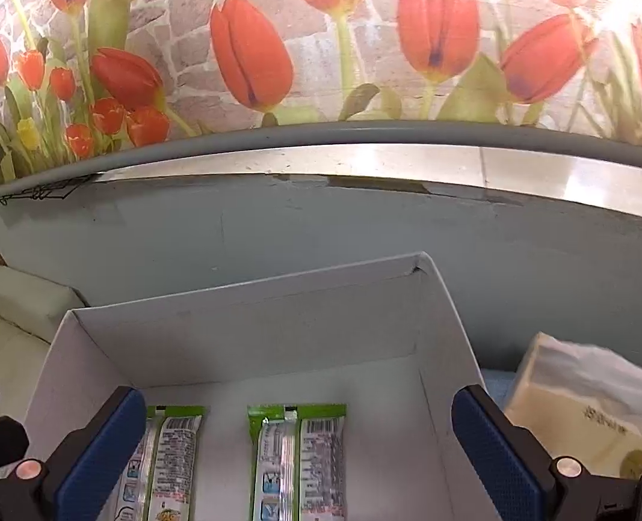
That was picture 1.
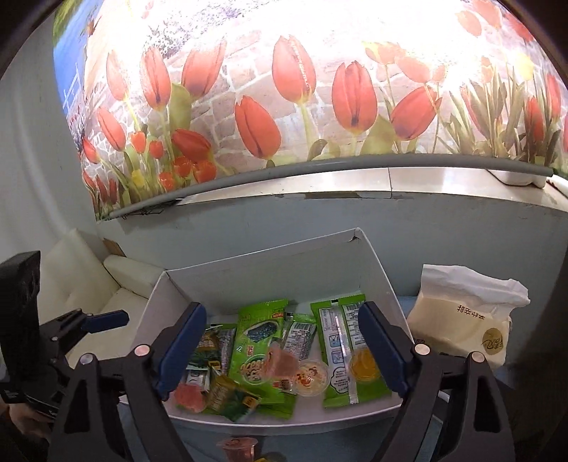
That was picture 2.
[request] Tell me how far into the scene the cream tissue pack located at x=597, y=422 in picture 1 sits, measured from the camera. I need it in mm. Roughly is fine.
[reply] 163 mm
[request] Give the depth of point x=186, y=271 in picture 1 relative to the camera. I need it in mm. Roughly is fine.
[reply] 495 mm
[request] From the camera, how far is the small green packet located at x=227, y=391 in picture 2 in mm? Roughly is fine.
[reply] 194 mm
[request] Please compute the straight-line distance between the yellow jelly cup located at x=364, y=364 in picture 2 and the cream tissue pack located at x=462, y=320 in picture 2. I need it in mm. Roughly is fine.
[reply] 118 mm
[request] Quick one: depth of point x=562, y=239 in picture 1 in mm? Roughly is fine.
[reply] 284 mm
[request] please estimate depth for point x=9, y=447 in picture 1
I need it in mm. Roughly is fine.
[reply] 88 mm
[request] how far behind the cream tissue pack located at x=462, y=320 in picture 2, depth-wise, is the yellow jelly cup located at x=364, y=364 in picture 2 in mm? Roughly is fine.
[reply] 53 mm
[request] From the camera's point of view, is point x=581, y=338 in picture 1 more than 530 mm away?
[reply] Nope
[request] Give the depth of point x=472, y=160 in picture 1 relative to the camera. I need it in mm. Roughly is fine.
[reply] 322 mm
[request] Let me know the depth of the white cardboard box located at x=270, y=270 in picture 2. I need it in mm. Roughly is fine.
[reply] 288 mm
